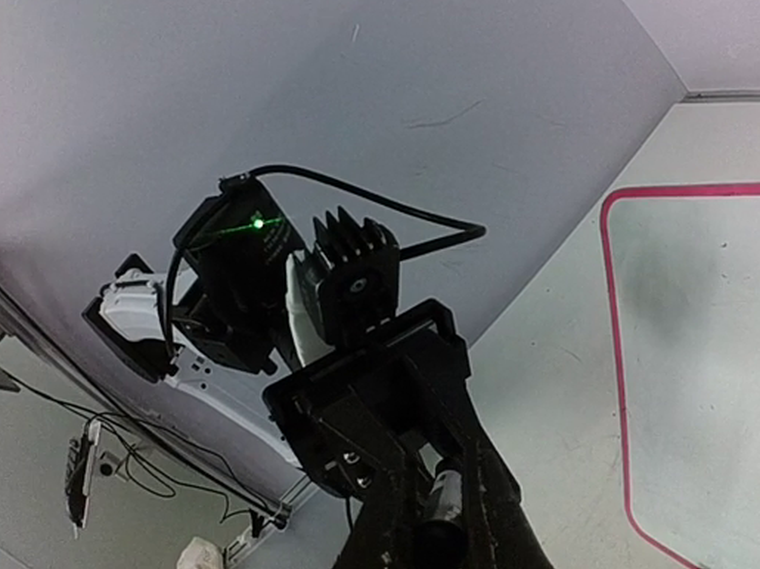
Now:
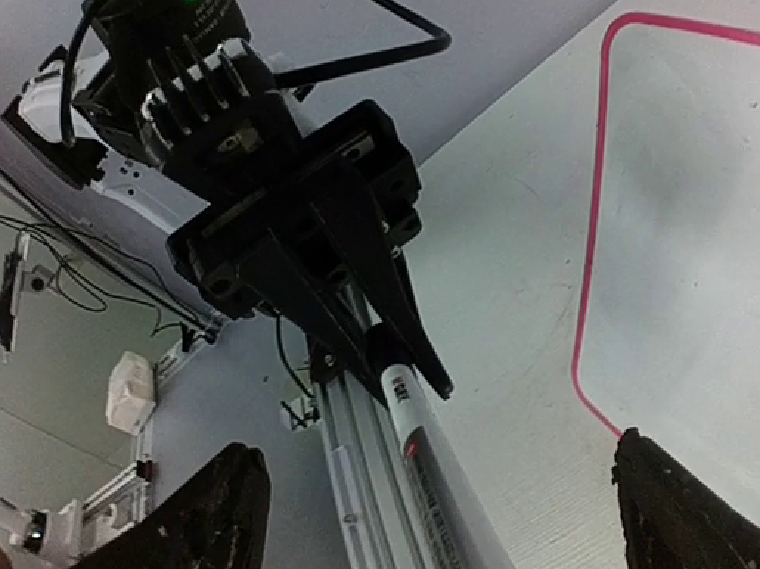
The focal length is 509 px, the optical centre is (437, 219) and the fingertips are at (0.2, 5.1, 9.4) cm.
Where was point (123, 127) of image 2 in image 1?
[217, 338]
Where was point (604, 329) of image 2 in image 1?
[648, 466]
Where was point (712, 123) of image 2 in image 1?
[696, 268]
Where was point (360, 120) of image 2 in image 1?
[426, 314]
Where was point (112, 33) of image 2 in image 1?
[201, 260]
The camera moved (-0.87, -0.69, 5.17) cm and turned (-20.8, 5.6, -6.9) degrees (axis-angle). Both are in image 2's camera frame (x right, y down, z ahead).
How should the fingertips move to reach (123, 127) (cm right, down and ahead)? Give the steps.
In image 1: (217, 338)
Lens distortion: too large to triangulate
Depth by eye: about 23.9 cm
Right of the camera: about -17.2 cm
Down from the camera: about -5.0 cm
From the fingertips = (right, down, depth) - fingertips = (-17.2, -5.0, 23.9) - (0.2, 5.1, 9.4) = (-17.4, -10.1, 14.5) cm
Between the fingers? no
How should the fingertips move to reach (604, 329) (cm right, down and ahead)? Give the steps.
In image 1: (648, 466)
Lens distortion: too large to triangulate
Depth by eye: about 31.6 cm
Right of the camera: about 11.0 cm
Down from the camera: about 7.2 cm
From the fingertips = (right, down, depth) - fingertips = (11.0, 7.2, 31.6) - (0.2, 5.1, 9.4) = (10.8, 2.1, 22.2) cm
Between the fingers? no
